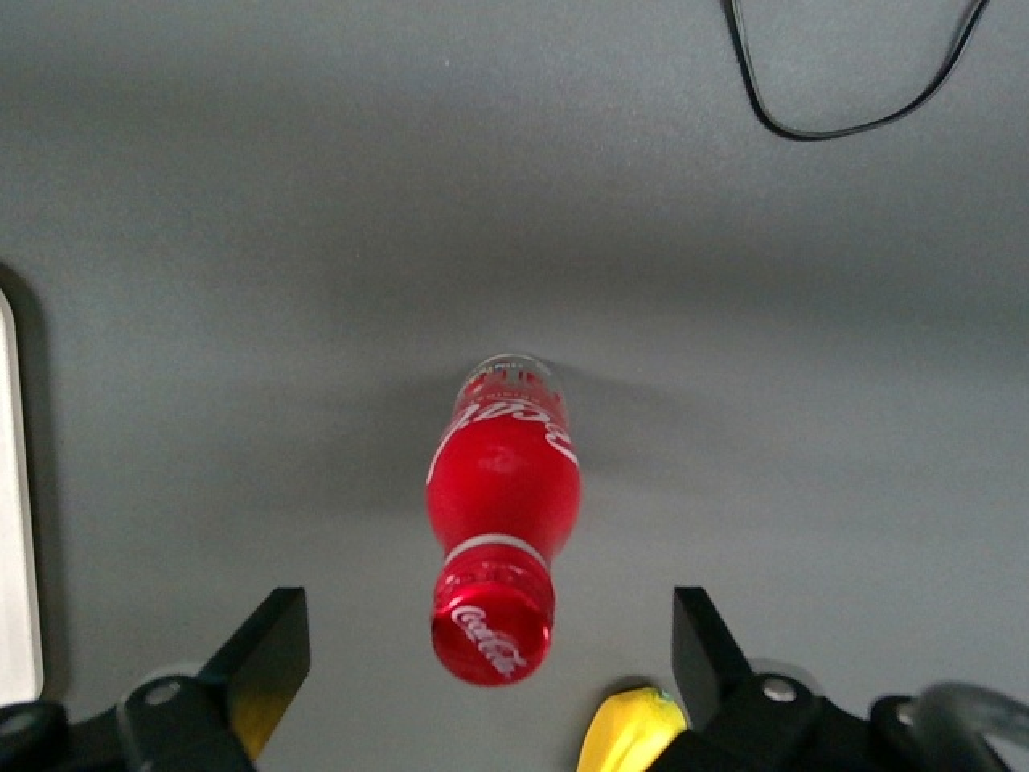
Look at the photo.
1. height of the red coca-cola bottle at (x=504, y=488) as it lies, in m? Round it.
0.18
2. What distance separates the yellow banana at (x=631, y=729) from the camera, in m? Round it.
0.31
